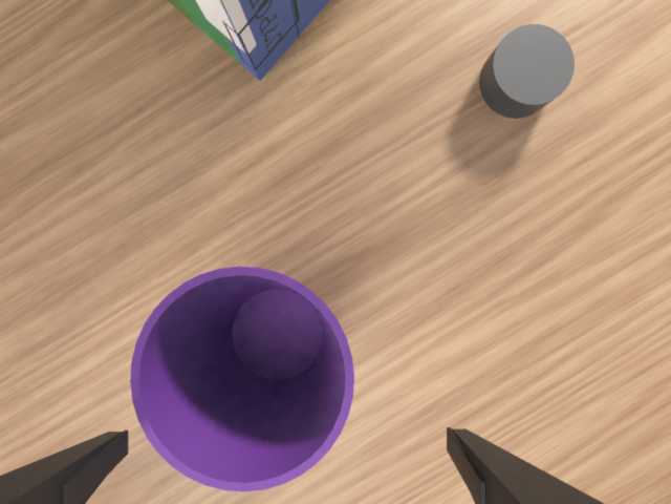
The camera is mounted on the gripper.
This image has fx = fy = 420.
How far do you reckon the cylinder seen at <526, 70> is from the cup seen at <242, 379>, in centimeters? 20.1 centimeters or so.
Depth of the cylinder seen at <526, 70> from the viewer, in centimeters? The cylinder seen at <526, 70> sits about 19.9 centimeters away.
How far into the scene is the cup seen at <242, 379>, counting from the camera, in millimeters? About 205 millimeters.
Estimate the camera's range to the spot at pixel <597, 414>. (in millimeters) 218 millimeters from the camera.
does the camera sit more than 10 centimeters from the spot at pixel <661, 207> yes
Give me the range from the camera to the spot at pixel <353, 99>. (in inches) Roughly 8.7 inches from the viewpoint.
